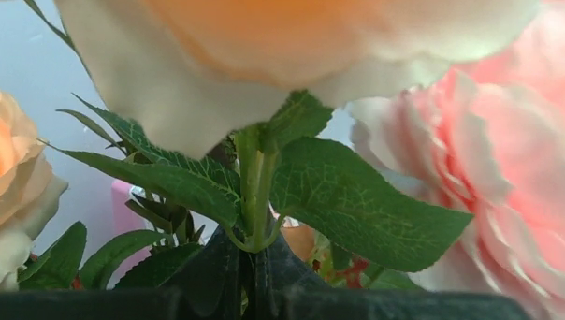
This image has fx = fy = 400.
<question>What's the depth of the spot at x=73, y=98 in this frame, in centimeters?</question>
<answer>approximately 39.0 centimeters</answer>
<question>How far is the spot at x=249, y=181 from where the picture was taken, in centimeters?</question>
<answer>approximately 10.0 centimeters</answer>
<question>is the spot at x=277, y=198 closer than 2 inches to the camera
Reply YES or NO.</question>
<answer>NO</answer>
